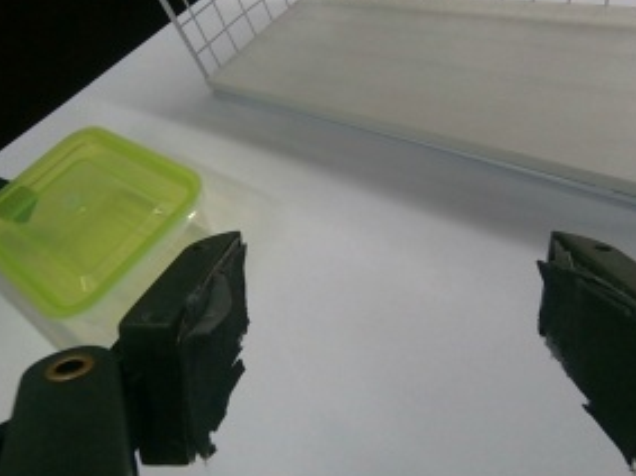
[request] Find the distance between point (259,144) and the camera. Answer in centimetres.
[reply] 37.6 cm.
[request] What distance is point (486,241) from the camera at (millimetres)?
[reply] 256 mm.
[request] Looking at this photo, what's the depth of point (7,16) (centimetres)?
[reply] 101.4 cm.
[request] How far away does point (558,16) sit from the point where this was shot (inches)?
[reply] 12.9 in.
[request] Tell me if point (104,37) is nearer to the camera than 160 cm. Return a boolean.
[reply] True
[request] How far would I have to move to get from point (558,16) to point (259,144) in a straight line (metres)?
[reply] 0.233 m.
